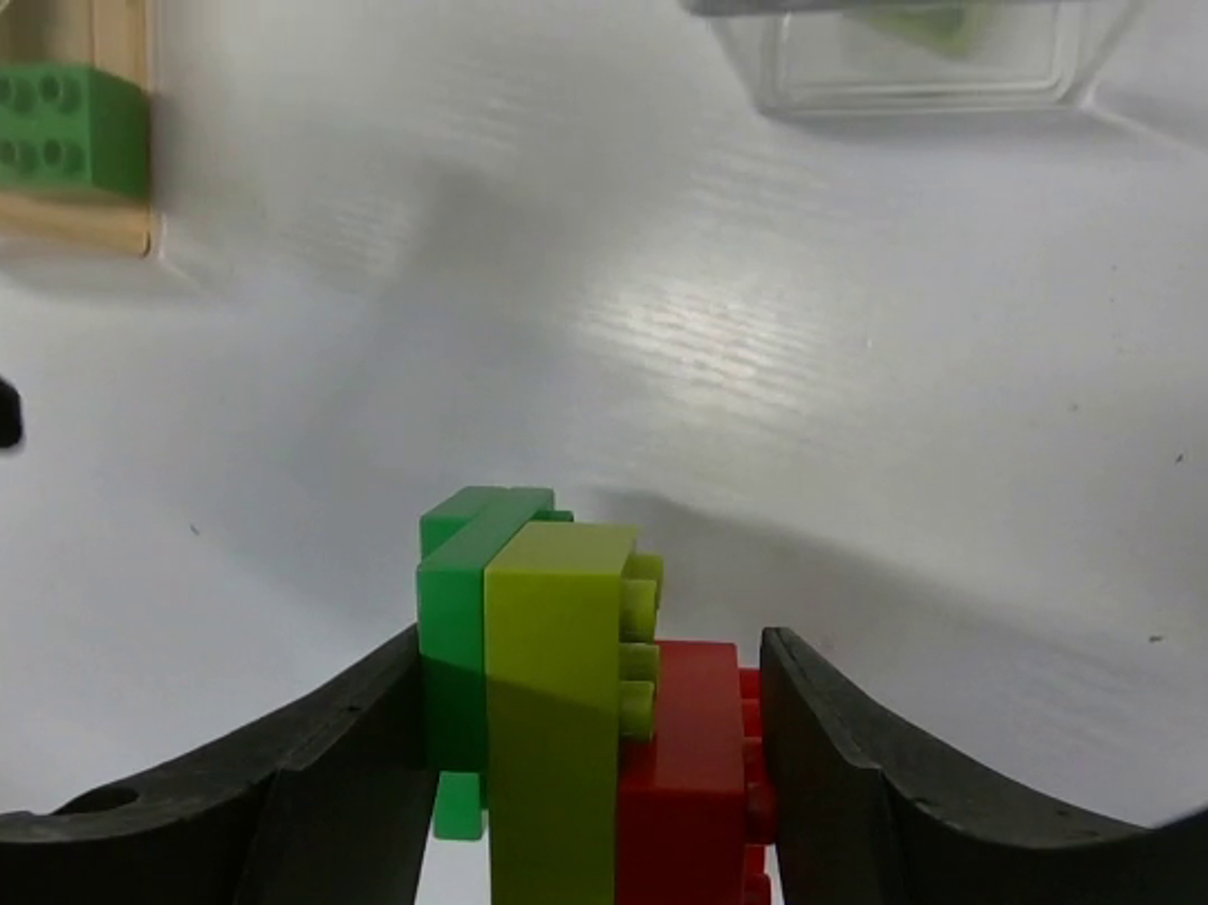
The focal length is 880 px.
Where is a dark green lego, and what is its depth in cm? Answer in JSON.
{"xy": [68, 124], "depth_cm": 23.1}
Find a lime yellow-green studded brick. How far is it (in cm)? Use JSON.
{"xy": [570, 599], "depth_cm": 12.0}
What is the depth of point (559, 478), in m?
0.234
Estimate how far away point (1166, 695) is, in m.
0.201
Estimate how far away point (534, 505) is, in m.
0.160
